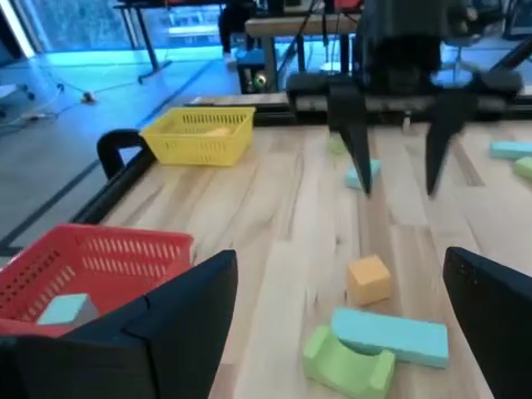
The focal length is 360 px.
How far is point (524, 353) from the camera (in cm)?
7.2
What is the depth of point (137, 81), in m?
3.809
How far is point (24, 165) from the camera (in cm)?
243.3
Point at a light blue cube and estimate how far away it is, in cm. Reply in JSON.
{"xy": [507, 150], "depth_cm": 51.7}
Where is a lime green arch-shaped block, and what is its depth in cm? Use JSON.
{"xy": [354, 372], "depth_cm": 26.5}
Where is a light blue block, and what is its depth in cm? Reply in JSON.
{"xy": [371, 333], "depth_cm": 28.1}
